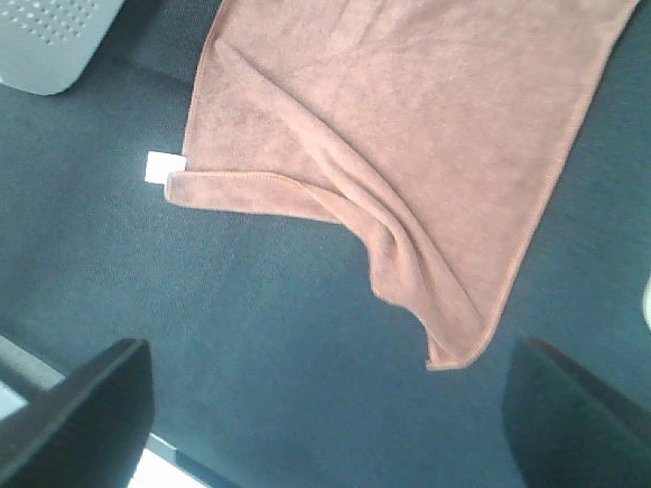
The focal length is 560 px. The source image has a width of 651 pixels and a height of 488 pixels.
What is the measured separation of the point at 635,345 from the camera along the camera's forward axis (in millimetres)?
403

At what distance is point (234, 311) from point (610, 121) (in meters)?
0.34

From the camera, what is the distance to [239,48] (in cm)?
51.7

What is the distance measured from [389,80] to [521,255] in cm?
18.3

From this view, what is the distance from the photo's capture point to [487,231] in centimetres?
43.8

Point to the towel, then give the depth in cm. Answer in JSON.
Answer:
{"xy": [418, 109], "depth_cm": 46.6}

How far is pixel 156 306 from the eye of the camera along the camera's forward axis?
0.50 metres

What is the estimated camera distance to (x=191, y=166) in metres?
0.51

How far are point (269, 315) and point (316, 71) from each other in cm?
21.8

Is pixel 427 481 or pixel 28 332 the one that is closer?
pixel 427 481

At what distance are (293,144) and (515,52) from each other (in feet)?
0.65

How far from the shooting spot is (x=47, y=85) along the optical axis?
0.53 meters

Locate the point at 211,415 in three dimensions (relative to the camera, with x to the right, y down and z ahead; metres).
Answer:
(-0.095, 0.143, 0.472)

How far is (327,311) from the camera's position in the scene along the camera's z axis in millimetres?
461

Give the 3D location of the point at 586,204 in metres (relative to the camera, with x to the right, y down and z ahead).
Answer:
(0.197, -0.030, 0.425)

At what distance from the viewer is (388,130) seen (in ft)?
1.54

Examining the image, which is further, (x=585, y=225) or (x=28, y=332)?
(x=28, y=332)
